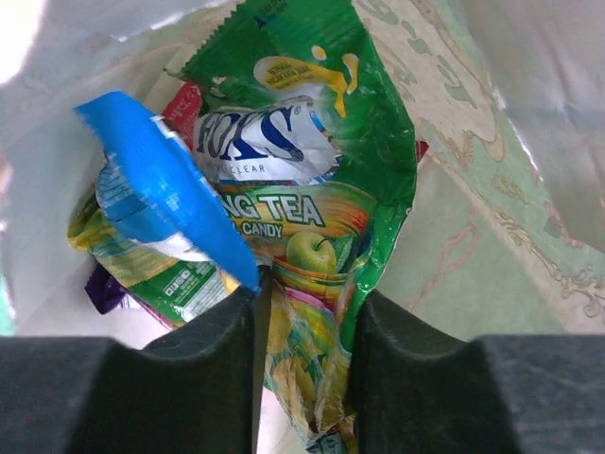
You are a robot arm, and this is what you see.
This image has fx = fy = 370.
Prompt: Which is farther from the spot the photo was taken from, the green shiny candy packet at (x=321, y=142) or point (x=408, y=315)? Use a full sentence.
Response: Between the green shiny candy packet at (x=321, y=142) and point (x=408, y=315), the more distant from the lens is the green shiny candy packet at (x=321, y=142).

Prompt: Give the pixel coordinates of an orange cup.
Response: This photo doesn't show any orange cup.

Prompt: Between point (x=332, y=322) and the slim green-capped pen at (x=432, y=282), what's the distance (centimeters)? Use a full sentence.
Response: This photo doesn't show any slim green-capped pen.

